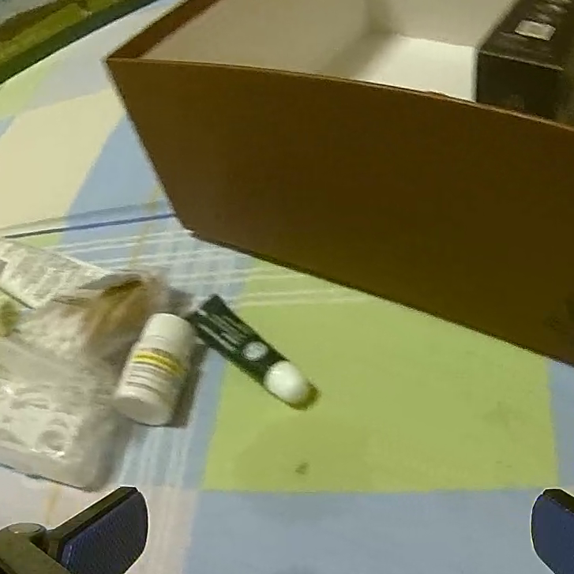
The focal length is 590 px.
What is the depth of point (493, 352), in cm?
25.1
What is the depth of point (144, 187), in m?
0.361
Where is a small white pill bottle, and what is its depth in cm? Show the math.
Pixel: (154, 373)
Endpoints: (137, 422), (176, 316)
Size in the image = √((176 - 137)² + (422 - 316)²) = 113 px
Actual size ≈ 5.2 cm
Depth = focal length · actual size / size in the image = 590 · 5.2 / 113 = 27.2 cm
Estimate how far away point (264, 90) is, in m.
0.199
